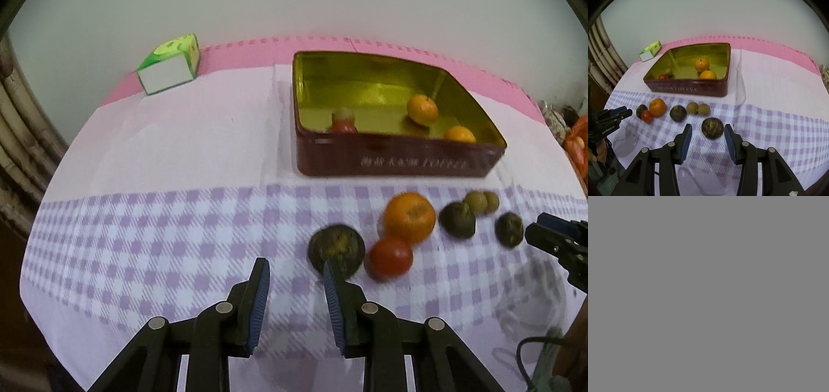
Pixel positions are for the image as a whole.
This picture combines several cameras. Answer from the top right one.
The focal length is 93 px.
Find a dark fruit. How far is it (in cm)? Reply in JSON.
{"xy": [712, 127], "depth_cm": 14.2}
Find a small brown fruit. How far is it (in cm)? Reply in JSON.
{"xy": [668, 72], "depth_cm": 25.4}
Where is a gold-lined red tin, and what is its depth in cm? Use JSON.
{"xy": [690, 89], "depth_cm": 19.8}
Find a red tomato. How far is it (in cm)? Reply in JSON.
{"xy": [647, 115], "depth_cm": 17.6}
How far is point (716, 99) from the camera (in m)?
0.198
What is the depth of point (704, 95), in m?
0.207
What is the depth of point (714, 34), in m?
0.399
